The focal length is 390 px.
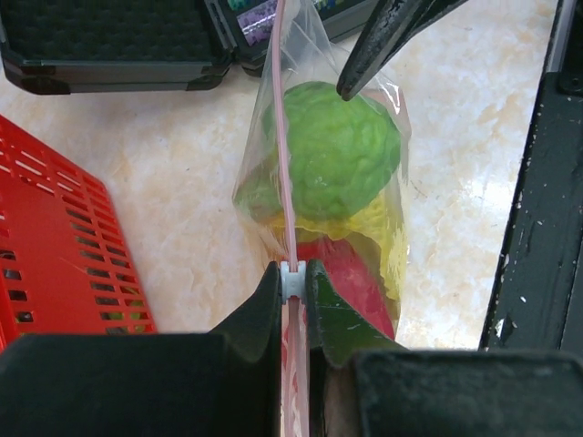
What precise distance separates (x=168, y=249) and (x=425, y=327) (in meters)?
0.30

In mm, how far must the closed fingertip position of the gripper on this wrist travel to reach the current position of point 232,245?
308

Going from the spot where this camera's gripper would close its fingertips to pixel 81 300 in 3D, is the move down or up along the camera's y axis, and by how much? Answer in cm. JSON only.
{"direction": "down", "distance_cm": 5.0}

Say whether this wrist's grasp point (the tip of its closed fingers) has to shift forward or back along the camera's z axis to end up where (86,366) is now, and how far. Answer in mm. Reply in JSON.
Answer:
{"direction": "back", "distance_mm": 117}

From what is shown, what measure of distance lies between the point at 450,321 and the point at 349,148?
28.5 centimetres

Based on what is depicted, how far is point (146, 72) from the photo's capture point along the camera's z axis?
39.2cm

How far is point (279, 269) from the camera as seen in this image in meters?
0.13

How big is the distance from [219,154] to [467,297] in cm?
31.8

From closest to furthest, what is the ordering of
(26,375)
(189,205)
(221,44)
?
(26,375)
(221,44)
(189,205)

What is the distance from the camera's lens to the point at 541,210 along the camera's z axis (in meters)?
0.39

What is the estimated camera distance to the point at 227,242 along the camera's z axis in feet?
1.48

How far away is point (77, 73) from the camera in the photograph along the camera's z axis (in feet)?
1.18

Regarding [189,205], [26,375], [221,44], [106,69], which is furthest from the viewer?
[189,205]

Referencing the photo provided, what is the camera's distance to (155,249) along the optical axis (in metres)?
0.47

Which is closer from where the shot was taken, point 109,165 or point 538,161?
point 538,161

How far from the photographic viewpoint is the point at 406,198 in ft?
1.38

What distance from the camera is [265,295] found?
10.6 cm

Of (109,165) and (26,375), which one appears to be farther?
(109,165)

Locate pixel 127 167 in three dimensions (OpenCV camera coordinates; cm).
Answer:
(-20.6, -6.4, 49.9)

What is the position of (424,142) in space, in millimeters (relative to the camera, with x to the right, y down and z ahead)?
(145, -83, 427)

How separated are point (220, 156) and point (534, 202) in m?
0.35

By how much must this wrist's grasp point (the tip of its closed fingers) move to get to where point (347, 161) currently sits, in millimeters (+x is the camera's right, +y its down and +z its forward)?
(22, -45, 25)

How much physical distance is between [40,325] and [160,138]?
0.938 feet

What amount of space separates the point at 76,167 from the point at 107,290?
153 mm

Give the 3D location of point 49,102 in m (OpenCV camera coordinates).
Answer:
(-0.336, -0.161, 0.547)

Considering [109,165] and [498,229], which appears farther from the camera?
[109,165]

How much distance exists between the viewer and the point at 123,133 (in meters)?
0.51
